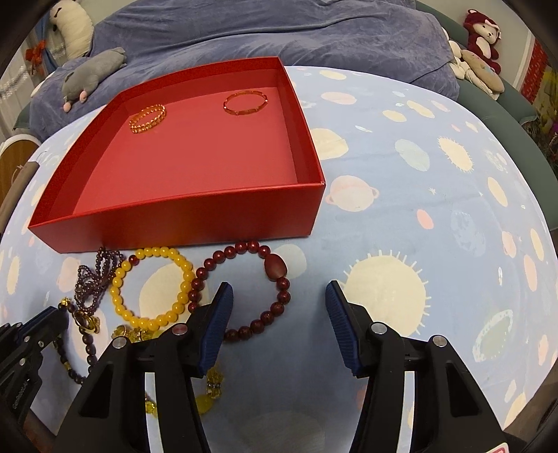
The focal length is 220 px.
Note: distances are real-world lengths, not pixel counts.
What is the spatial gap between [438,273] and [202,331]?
0.156 m

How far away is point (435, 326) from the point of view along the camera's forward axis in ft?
0.357

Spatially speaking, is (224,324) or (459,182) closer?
(224,324)

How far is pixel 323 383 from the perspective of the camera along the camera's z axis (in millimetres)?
98

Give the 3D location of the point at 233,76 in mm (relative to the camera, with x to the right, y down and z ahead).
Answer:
(-62, -210, 227)

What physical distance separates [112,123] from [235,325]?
304 mm

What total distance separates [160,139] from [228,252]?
6.56 inches

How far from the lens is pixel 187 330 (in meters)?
0.074

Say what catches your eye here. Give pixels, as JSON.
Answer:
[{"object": "yellow round-bead bracelet", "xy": [153, 284]}]

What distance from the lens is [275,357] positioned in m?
0.106

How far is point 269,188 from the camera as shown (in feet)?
0.308

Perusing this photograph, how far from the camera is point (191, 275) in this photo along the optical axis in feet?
0.414

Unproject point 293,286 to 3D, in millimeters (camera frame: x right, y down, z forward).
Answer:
(8, 31, 126)

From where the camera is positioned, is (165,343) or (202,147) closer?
(165,343)

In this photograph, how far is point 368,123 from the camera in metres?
0.209

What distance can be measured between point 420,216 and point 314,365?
138mm

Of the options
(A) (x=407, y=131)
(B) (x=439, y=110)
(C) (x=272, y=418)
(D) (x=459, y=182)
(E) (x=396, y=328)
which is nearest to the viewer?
(C) (x=272, y=418)

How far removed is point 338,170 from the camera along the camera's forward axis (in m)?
0.169
